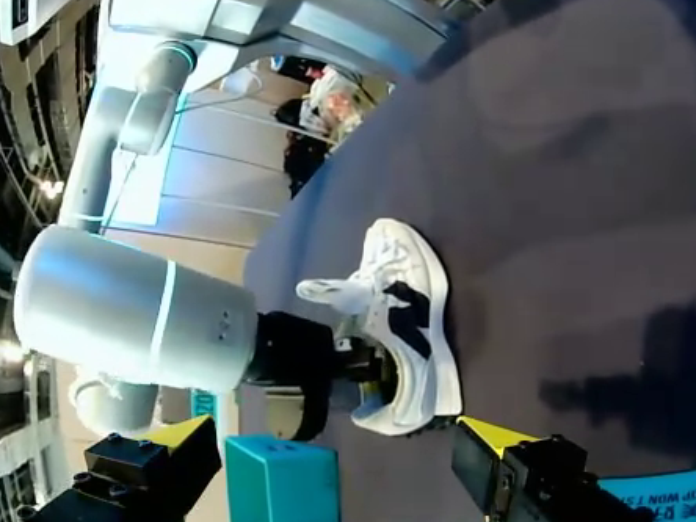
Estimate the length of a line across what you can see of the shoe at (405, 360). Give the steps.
Real size ≈ 20.3 cm
Opposite edges: (361, 261), (432, 419)
Size in pixels = √((432 - 361)² + (419 - 261)²) = 173 px
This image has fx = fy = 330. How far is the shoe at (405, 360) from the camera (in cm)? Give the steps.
Depth = focal length × real size / size in pixels = 330 × 20.3 / 173 = 38.7 cm
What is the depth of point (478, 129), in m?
0.368
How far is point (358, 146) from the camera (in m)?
0.627
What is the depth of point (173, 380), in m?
0.222
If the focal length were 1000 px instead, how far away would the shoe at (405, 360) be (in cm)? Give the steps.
Depth = focal length × real size / size in pixels = 1000 × 20.3 / 173 = 117.3 cm
